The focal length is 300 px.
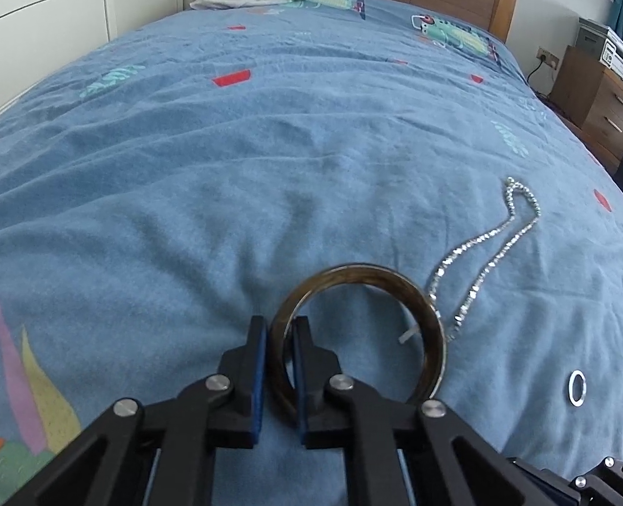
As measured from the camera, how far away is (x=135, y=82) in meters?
0.25

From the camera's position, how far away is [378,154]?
20.3cm

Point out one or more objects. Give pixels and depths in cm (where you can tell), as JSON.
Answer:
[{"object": "brown bangle", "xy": [382, 271]}, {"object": "blue bedspread", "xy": [186, 190], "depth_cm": 15.8}, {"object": "wooden nightstand", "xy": [597, 108]}]

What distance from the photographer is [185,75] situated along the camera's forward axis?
0.27 meters

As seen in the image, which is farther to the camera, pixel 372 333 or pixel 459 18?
pixel 459 18

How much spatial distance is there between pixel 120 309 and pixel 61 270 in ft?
0.15

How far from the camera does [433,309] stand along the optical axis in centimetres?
12.1

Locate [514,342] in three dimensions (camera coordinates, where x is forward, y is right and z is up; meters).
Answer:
(0.128, 0.108, -0.047)

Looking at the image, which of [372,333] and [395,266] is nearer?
[372,333]

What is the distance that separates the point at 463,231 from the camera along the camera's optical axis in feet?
0.55

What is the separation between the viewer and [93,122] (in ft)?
0.64

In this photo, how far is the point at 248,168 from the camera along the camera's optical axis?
0.18m

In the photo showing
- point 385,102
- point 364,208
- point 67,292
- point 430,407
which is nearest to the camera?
point 430,407

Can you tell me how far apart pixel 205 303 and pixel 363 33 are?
29.06 inches

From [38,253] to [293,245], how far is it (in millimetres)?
146

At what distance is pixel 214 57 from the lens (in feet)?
1.06

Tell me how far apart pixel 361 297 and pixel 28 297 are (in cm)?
17.0

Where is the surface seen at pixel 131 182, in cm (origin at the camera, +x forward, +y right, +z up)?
(15.7, -11.0, 4.4)
